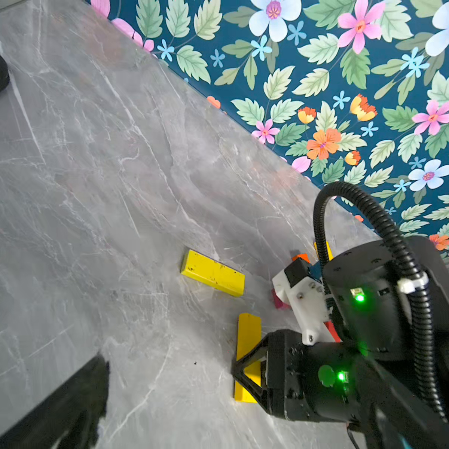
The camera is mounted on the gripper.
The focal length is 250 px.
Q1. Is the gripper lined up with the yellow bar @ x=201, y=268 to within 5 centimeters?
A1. no

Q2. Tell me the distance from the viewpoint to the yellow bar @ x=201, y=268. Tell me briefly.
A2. Somewhere near 31.9 centimeters.

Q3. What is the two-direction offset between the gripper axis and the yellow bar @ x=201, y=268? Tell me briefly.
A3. It's 4.4 centimeters left and 10.2 centimeters down.

